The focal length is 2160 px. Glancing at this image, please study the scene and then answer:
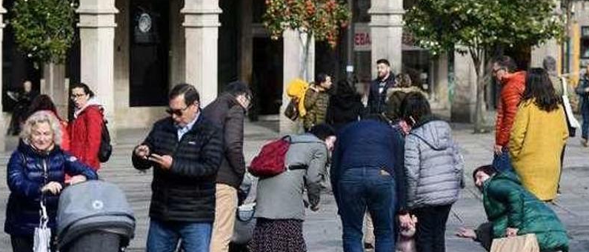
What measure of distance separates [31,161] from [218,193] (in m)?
2.59

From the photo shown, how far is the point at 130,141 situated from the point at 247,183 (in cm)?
2508

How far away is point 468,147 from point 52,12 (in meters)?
8.17

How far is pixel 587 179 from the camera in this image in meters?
31.4

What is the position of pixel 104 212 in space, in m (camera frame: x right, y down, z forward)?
(-1.25, 0.57, 14.27)

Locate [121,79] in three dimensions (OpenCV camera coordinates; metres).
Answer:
(-3.87, -1.03, 48.23)

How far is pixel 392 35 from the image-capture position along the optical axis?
158 feet

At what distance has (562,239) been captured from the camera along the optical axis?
59.7 ft

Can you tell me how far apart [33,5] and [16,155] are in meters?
25.4

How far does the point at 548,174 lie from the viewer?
64.4 ft

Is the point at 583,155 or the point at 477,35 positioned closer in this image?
the point at 583,155

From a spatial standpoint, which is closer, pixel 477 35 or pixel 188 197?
pixel 188 197

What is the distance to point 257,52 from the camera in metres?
51.2

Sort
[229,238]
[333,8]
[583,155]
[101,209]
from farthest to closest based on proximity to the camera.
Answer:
[333,8], [583,155], [229,238], [101,209]

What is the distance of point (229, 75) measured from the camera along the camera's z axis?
50.6 m

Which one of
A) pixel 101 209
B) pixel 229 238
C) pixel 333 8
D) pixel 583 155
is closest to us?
pixel 101 209

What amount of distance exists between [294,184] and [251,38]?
33.3 metres

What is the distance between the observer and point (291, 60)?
46267 mm

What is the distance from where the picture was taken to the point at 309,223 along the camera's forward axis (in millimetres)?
24689

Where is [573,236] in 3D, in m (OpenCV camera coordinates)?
(2.95, 1.17, 22.67)

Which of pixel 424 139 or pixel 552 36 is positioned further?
pixel 552 36

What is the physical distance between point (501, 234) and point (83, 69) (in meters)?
24.7

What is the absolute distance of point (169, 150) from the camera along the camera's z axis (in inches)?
609
